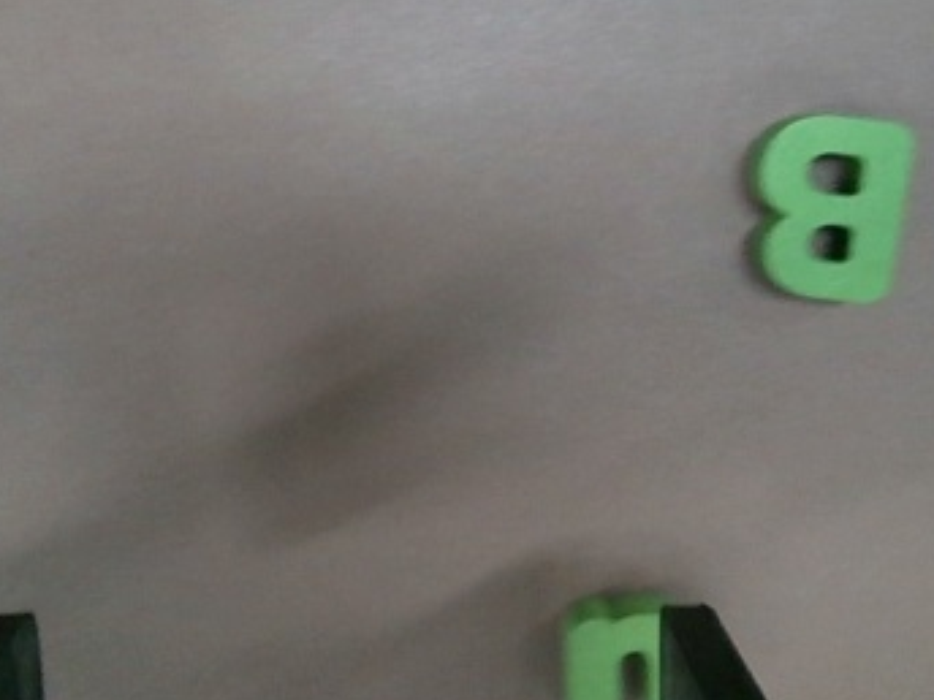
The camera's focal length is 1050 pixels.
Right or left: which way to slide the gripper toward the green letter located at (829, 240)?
Right.
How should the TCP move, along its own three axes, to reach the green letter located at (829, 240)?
Right: 8.2 cm, up: 5.8 cm, forward: 2.5 cm.
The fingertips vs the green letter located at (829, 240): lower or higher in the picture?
Lower.
